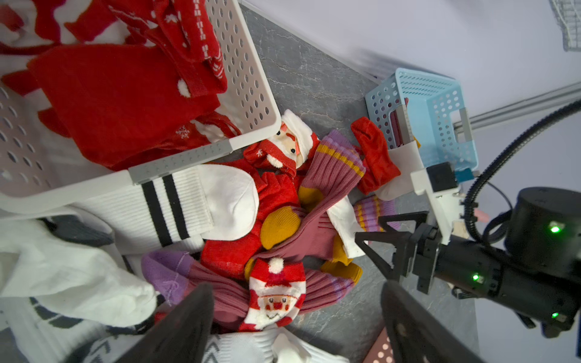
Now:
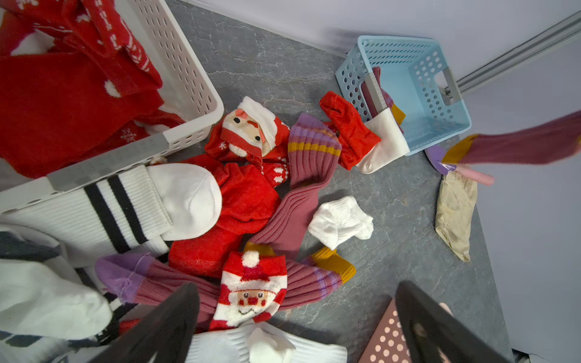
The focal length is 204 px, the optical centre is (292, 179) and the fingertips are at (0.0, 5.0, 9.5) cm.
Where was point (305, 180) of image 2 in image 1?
[329, 194]
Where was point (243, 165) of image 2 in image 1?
[277, 174]
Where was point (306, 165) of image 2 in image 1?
[331, 179]
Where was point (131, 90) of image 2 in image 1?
[200, 92]
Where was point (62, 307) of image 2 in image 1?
[119, 296]
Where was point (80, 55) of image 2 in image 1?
[158, 50]
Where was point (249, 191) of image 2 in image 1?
[280, 199]
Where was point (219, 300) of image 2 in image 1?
[250, 304]
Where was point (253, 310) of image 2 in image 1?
[278, 314]
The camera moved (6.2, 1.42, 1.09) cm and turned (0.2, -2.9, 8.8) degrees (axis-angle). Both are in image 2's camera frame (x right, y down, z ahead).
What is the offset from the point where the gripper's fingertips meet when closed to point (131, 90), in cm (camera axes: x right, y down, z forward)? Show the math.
In image 1: (200, 92)
Lens distortion: small
Without the rotation = (200, 92) rotated by (-0.2, 2.9, -8.8) degrees = (200, 109)
Shift in x = 200 - 131 = 69 px
Pixels from centre = 200 - 292 = -92 px
Depth = (focal length × move right - pixels from centre × move ahead) / shift = (204 × 6.2 - (-92) × 1.09) / 69 = (1264.8 - (-100.28)) / 69 = 1365.08 / 69 = 19.8 cm
Right of the camera ≈ -15.7 cm
Down from the camera ≈ -8.0 cm
From the fingertips = (right, down, depth) - fingertips = (-15.7, -8.0, 19.8) - (0.0, 5.0, 9.5) = (-15.7, -13.0, 10.3) cm
Between the fingers? no
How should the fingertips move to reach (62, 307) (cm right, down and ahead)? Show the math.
In image 1: (119, 296)
Lens distortion: small
Without the rotation = (119, 296) rotated by (-0.2, 2.9, -8.8) degrees = (155, 316)
Shift in x = 155 - 62 = 93 px
Pixels from centre = 155 - 292 = -137 px
Depth = (focal length × move right - pixels from centre × move ahead) / shift = (204 × 6.2 - (-137) × 1.09) / 93 = (1264.8 - (-149.33)) / 93 = 1414.13 / 93 = 15.2 cm
Right of the camera ≈ -17.2 cm
Down from the camera ≈ 8.9 cm
From the fingertips = (right, down, depth) - fingertips = (-17.2, 8.9, 15.2) - (0.0, 5.0, 9.5) = (-17.2, 3.9, 5.7) cm
Between the fingers? no
